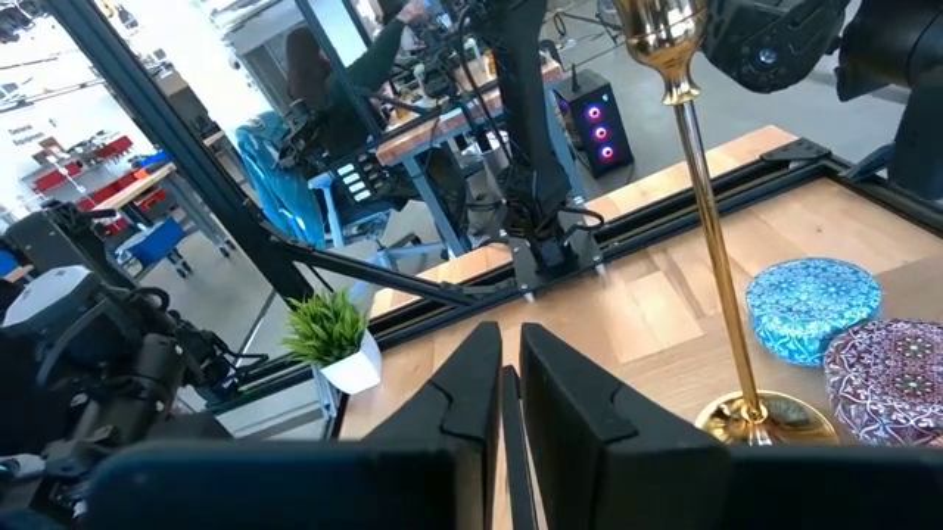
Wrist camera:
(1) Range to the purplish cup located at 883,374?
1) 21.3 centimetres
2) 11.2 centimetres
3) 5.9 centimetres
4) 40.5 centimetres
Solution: 1) 21.3 centimetres
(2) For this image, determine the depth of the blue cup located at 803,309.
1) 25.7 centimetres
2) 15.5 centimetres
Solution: 1) 25.7 centimetres
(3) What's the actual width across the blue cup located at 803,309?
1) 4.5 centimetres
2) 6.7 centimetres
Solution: 2) 6.7 centimetres
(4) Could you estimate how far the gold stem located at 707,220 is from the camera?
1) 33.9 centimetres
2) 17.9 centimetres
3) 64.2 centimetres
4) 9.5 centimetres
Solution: 2) 17.9 centimetres
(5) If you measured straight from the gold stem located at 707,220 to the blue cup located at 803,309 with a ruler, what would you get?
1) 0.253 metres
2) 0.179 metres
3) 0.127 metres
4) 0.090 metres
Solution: 3) 0.127 metres
